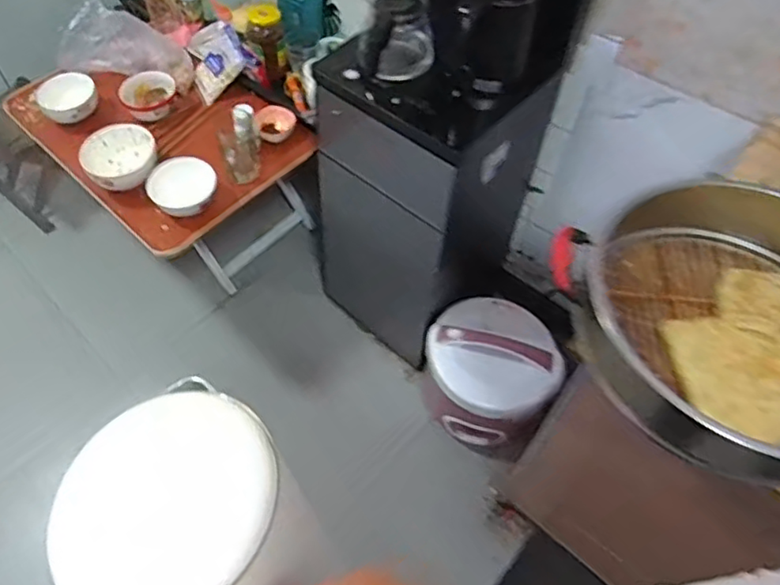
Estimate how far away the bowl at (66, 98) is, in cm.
140.8
